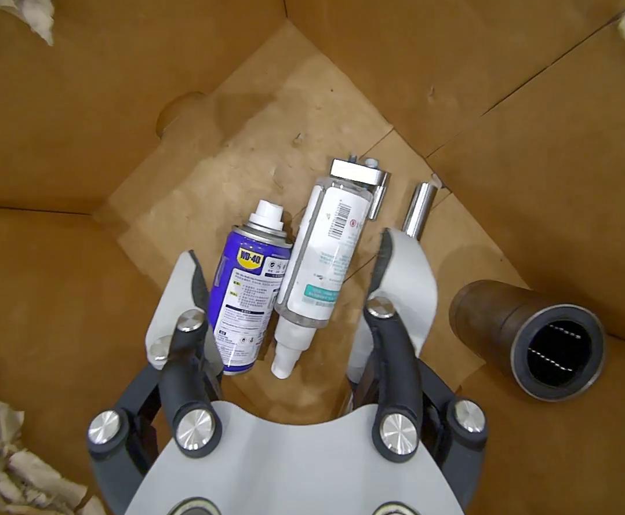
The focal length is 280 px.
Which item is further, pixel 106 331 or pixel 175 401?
pixel 106 331

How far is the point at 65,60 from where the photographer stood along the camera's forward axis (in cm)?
11.4

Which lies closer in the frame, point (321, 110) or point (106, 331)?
point (106, 331)

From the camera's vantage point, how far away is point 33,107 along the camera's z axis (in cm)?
12.0

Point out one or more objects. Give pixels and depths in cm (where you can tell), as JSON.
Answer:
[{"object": "shiny metal cylinder", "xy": [420, 208], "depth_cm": 19.3}, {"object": "blue spray can", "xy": [249, 297], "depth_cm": 17.6}, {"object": "dark hollow tube", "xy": [524, 334], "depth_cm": 13.4}, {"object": "clear pump bottle", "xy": [325, 251]}]

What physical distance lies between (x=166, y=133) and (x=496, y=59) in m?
0.215

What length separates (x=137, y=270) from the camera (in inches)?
8.57

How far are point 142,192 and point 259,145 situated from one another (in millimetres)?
100

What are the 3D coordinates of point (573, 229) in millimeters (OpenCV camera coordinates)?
(121, -12, 124)

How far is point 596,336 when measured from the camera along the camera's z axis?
0.133 m

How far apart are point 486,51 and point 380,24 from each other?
59mm

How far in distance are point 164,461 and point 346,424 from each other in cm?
4.2

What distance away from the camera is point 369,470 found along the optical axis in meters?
0.064

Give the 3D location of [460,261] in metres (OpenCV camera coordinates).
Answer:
(0.106, 0.004, 0.204)

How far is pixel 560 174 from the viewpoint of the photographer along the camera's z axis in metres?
0.109

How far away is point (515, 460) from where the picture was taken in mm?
139

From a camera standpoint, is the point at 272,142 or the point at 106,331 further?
the point at 272,142

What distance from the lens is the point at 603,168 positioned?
9.1 cm
